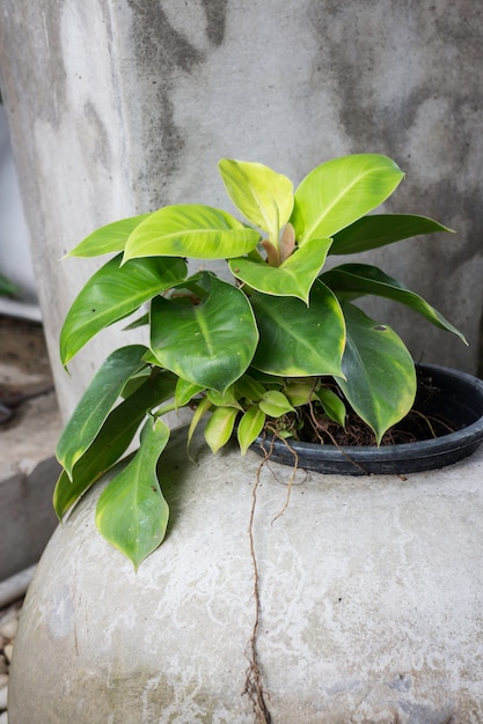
The actual distance between the exposed root at (253, 642) and the green leaf at (137, 500) is close to 0.25 m.
The width across the green leaf at (137, 500) works out to 0.08 m.
Measured from the camera, the green leaf at (137, 500) is 1.52 m away.
The exposed root at (253, 642) has a depth from the camera of 1.37 m.
